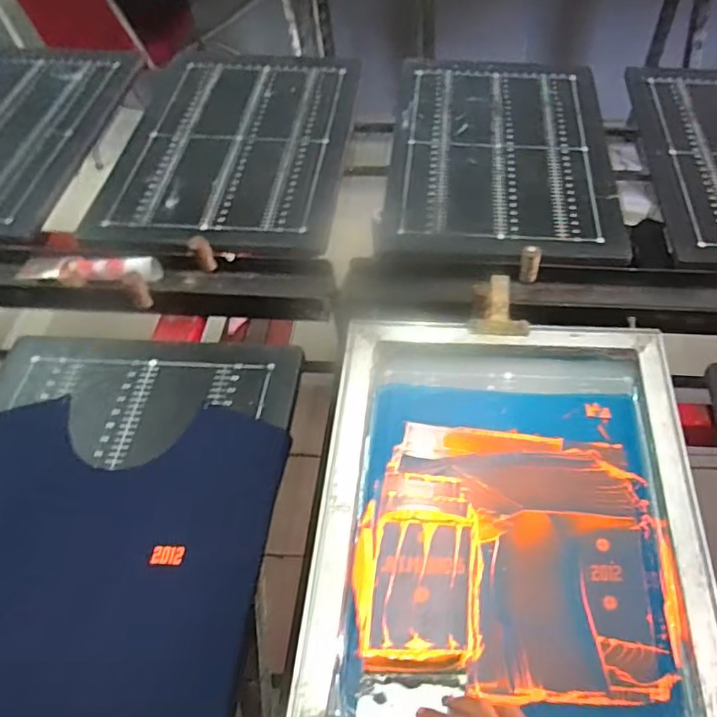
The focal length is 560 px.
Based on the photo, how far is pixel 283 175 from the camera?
3.379ft

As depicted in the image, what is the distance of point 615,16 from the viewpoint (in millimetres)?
2094

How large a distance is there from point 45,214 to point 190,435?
1.745 feet

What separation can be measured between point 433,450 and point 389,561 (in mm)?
146

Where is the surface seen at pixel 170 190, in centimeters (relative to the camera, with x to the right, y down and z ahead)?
(-29.7, -26.7, 102.5)

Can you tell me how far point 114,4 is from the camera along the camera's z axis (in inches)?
77.63

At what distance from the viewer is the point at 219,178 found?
1.033 meters

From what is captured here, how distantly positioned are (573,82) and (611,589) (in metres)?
1.002

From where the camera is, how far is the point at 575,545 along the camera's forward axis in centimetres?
56.6

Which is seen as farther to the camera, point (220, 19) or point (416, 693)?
point (220, 19)

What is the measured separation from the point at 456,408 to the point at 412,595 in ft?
0.795

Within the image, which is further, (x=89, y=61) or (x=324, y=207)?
(x=89, y=61)

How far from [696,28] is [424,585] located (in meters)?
1.950

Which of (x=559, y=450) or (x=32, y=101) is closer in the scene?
(x=559, y=450)

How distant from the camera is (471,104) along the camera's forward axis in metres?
1.100

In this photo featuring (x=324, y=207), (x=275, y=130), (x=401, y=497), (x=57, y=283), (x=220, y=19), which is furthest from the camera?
(x=220, y=19)

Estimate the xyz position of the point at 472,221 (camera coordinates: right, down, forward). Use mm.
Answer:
(190, -209, 898)

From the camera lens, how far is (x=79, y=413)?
0.760m

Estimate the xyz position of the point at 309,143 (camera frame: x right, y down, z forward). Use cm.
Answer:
(-7.3, -37.4, 108.5)

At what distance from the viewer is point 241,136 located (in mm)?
1102

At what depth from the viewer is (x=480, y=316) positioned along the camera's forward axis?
74.1cm

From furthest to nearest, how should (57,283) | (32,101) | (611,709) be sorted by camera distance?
(32,101) → (57,283) → (611,709)

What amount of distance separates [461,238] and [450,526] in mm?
467
